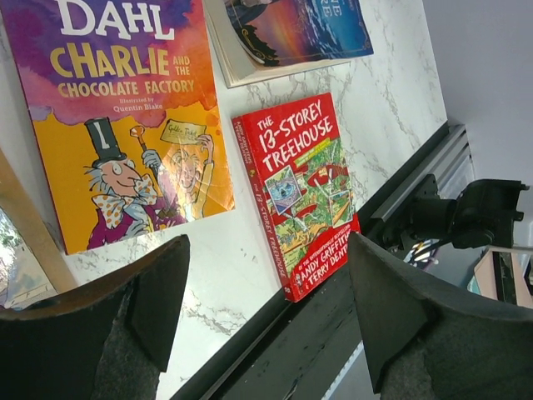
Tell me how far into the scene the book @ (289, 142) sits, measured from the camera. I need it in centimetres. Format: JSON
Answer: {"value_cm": 33.2}
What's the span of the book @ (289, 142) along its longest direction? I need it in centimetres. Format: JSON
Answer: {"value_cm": 19.5}
